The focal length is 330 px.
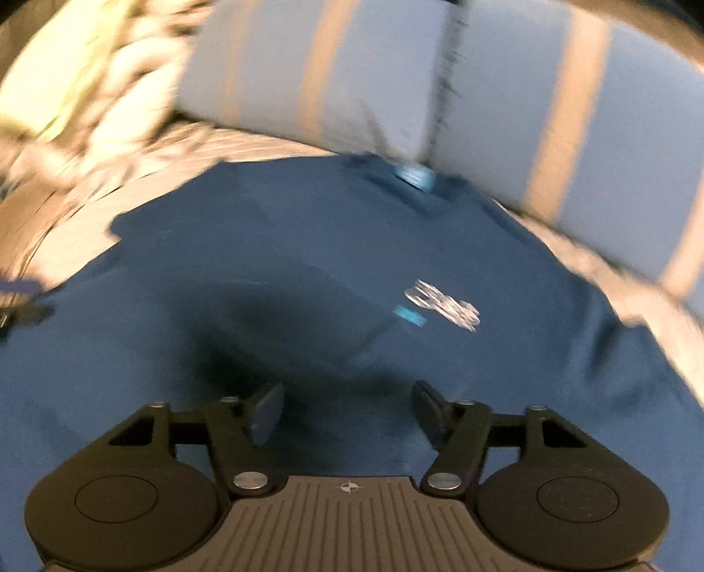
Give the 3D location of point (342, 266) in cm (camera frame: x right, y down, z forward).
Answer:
(-0.7, -3.3, 26.8)

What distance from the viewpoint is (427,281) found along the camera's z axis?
0.27 m

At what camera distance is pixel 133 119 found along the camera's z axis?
1.630ft

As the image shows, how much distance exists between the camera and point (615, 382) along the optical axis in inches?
7.81

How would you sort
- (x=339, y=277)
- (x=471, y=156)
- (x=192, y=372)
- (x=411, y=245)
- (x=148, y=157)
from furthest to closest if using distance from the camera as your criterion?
(x=148, y=157) → (x=471, y=156) → (x=411, y=245) → (x=339, y=277) → (x=192, y=372)

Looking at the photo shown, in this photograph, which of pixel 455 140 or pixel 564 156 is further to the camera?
pixel 455 140

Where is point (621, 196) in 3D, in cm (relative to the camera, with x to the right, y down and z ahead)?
(32.0, -13.1, 27.7)

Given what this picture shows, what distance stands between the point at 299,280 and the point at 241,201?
0.15m

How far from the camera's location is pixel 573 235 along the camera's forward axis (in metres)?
0.34

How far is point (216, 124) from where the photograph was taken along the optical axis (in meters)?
0.58

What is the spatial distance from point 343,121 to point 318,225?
0.819ft

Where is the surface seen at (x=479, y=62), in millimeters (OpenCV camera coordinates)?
(164, -314, 313)

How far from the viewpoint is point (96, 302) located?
21.0 cm

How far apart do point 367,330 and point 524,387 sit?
117 mm

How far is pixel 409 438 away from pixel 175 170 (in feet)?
1.75

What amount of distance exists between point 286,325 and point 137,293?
13.2 centimetres

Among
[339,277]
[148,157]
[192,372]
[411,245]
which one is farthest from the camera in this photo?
[148,157]

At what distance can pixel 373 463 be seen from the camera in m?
0.17

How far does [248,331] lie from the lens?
0.22 m

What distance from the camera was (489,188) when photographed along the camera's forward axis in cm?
39.6

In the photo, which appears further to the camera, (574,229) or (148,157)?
(148,157)

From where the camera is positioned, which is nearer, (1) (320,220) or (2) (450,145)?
(1) (320,220)

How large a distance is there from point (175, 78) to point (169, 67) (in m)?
0.03
